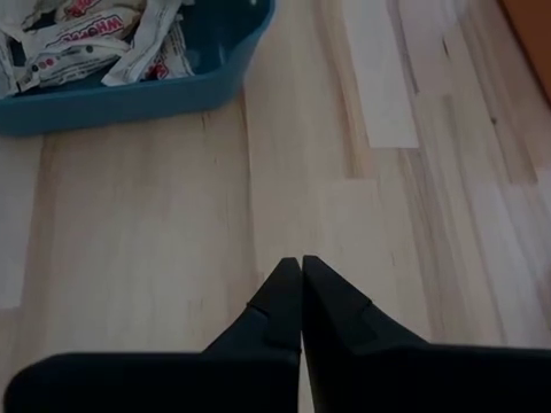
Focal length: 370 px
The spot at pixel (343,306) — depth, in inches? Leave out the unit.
2.9

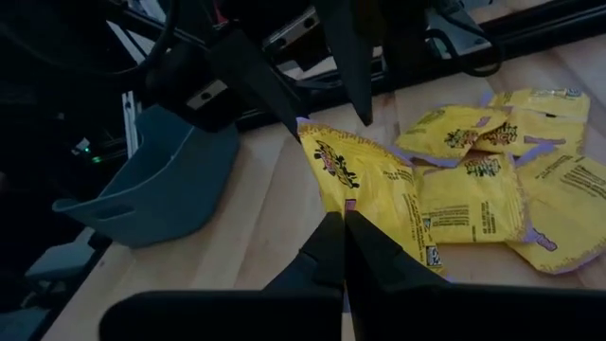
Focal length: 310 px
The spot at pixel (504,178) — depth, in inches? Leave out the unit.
8.1

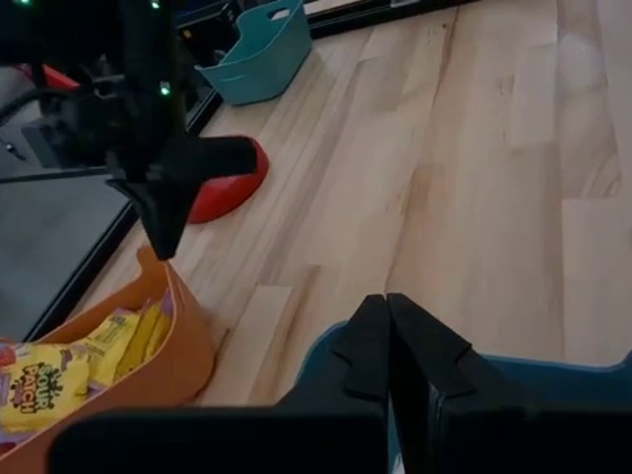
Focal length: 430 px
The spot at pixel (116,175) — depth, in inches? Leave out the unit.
13.7

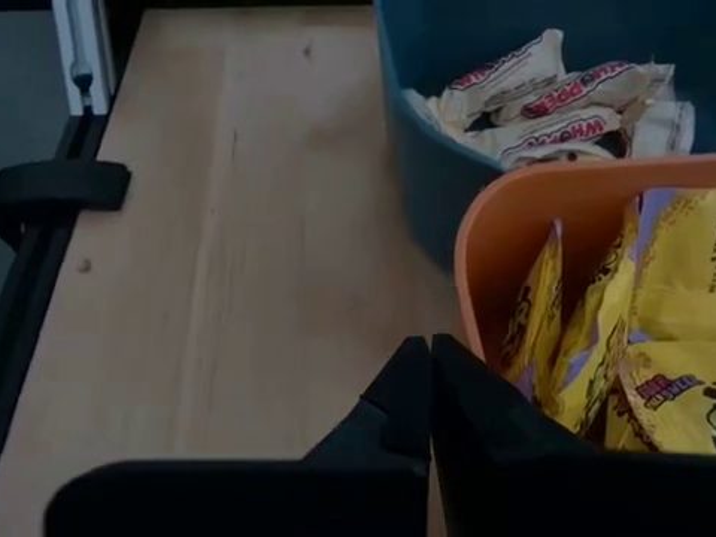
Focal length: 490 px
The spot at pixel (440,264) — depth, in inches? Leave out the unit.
8.2

